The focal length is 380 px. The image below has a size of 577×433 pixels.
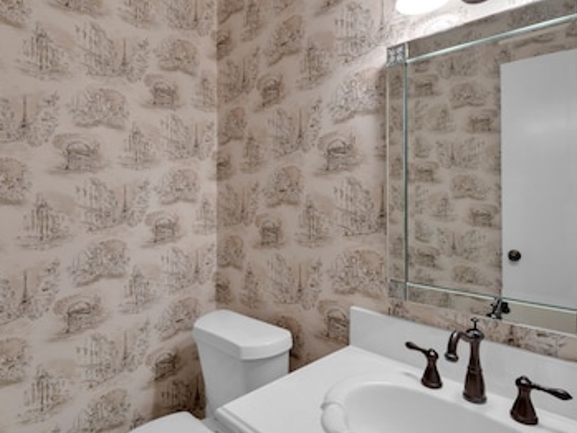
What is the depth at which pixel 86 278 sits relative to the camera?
1332mm

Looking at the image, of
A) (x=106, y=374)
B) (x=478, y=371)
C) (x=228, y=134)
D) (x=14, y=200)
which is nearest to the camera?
(x=478, y=371)

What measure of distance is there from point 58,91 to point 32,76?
0.09 m

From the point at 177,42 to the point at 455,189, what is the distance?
1.28 metres

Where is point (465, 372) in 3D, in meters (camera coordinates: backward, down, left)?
(-1.03, 0.40, -0.44)

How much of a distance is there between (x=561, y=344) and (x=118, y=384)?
4.70ft

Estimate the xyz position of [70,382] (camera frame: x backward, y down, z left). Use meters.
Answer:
(-1.30, 0.59, 0.79)

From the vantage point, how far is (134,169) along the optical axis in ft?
4.79

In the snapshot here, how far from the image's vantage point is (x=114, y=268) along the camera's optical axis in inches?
55.7

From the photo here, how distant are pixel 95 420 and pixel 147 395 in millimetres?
216

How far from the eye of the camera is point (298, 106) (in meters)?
1.44

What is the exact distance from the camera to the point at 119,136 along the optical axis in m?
1.41

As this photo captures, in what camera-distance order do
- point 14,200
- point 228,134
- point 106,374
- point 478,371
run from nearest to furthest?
point 478,371 → point 14,200 → point 106,374 → point 228,134

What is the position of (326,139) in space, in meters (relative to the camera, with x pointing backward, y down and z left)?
(-1.37, -0.28, -0.13)

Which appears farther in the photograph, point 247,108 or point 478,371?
point 247,108

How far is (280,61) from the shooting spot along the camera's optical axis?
1489 millimetres

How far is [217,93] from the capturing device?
5.81ft

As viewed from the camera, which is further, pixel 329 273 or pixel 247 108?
pixel 247 108

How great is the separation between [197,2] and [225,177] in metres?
0.81

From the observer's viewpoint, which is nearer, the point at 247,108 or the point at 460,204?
the point at 460,204

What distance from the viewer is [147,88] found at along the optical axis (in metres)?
1.49

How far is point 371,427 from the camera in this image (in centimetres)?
98

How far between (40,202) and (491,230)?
1.39 meters
